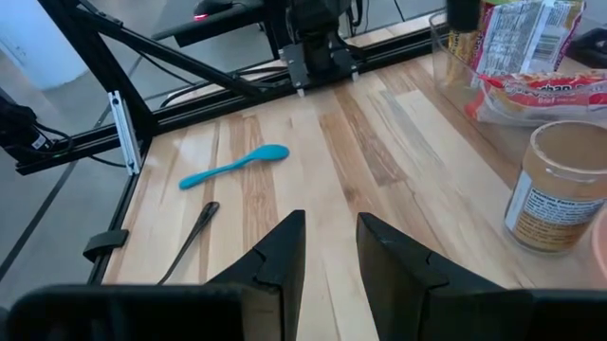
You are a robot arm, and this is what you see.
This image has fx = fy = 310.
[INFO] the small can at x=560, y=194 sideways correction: 17.7 cm to the right
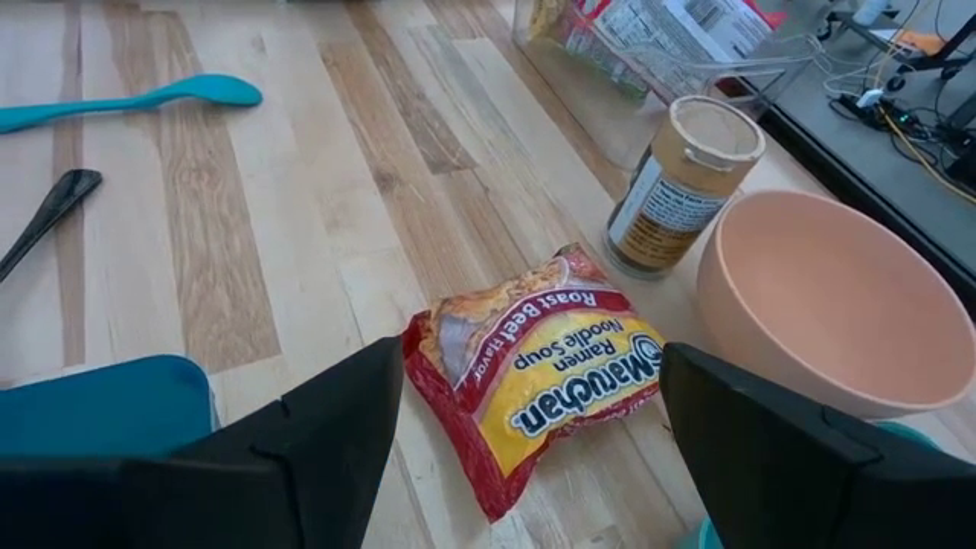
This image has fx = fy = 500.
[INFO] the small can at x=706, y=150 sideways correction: 10.6 cm to the right
